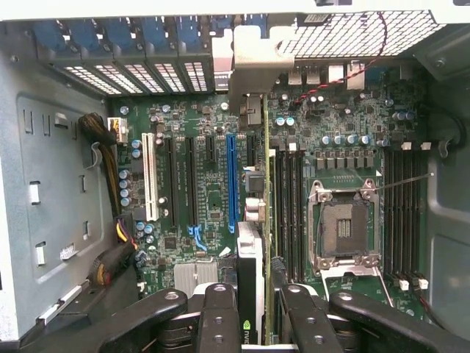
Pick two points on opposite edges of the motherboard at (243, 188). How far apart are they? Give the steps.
Physical size ≈ 31.9 cm
Endpoints: (120, 184), (425, 194)
Size in the image = √((425 - 120)² + (194 - 184)²) = 305 px
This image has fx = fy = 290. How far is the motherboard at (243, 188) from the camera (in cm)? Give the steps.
Distance from the camera = focal length × physical size / size in the image = 290 × 31.9 / 305 = 30.3 cm
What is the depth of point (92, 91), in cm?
25.4
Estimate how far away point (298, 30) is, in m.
0.199
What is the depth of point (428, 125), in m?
0.301
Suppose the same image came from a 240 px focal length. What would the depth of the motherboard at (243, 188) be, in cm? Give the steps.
Distance from the camera = focal length × physical size / size in the image = 240 × 31.9 / 305 = 25.1 cm
